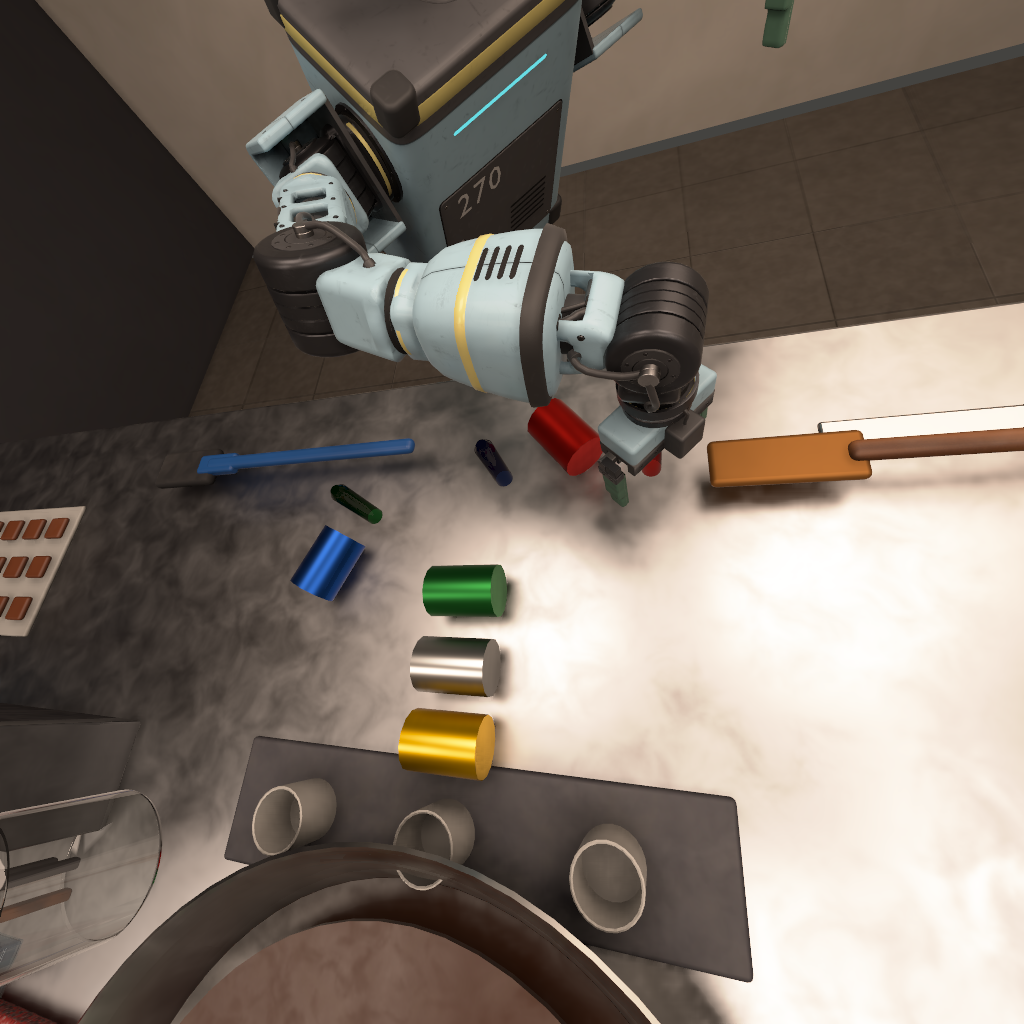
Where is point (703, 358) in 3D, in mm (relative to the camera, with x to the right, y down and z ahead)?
(274, -220, 640)

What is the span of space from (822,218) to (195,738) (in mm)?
2523

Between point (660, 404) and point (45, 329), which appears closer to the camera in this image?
point (660, 404)

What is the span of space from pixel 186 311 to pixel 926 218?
3447mm

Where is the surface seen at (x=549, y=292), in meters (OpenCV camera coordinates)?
(0.026, -0.150, 0.306)

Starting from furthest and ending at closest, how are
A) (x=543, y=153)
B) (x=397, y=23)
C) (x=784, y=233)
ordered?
(x=784, y=233)
(x=543, y=153)
(x=397, y=23)

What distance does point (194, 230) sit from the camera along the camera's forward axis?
255.7 cm

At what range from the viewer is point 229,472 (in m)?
0.761

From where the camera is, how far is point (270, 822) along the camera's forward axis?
0.521 meters

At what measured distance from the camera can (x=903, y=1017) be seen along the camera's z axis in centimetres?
36.1

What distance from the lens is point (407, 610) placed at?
2.045 feet

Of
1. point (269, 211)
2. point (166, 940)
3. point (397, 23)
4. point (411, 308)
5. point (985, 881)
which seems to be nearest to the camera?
point (411, 308)

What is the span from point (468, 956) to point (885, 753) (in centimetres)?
42.8

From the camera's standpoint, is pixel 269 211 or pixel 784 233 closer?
pixel 784 233

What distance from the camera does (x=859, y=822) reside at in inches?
16.19

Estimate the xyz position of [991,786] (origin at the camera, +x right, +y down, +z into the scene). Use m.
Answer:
(0.425, 0.243, 0.396)

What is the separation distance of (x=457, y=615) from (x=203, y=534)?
0.540 metres

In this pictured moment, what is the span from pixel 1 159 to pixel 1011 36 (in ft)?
13.414

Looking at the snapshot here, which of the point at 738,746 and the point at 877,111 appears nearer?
the point at 738,746

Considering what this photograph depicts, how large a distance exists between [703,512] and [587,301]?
335 millimetres

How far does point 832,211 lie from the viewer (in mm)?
1775

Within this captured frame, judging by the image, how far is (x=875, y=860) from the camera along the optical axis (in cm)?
39.9

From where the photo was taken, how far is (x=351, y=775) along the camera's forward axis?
55.1 cm
